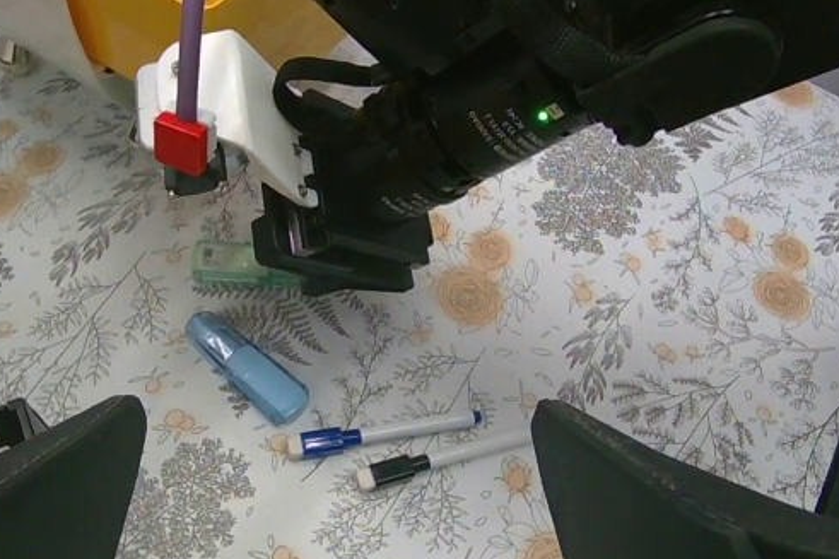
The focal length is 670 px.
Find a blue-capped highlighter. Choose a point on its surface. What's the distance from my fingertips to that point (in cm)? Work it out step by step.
Where the fingertips would meet: at (337, 414), depth ≈ 14.9 cm
Blue-capped highlighter: at (267, 385), depth ≈ 37.3 cm
Forward = object depth − fingertip depth = 37.3 − 14.9 = 22.4 cm
Right of the fingertips ≈ -4.1 cm
Down from the fingertips ≈ 1.1 cm
Distance = √(forward² + right² + down²) = √(22.4² + (-4.1)² + 1.1²) = 22.8 cm
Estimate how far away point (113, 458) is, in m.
0.132
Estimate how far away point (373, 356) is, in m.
0.403
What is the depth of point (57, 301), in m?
0.402
